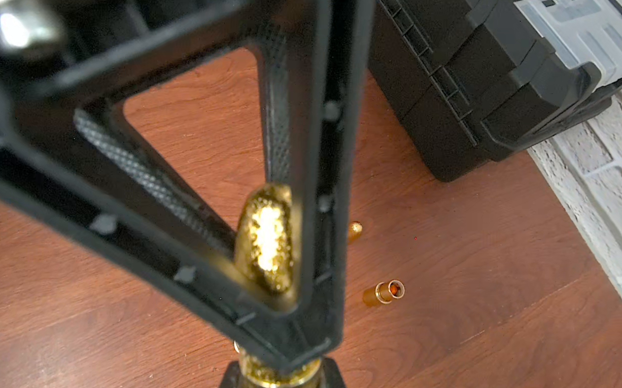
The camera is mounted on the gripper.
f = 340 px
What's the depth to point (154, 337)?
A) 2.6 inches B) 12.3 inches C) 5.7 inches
B) 12.3 inches
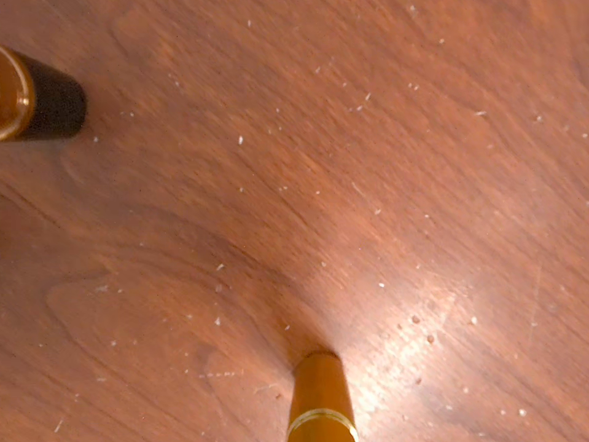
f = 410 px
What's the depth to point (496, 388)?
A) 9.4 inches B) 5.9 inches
B) 5.9 inches
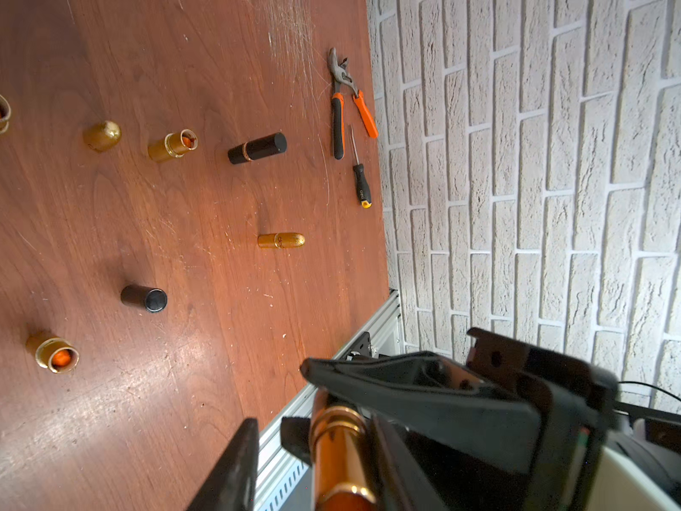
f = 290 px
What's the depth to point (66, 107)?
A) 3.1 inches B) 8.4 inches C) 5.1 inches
B) 8.4 inches
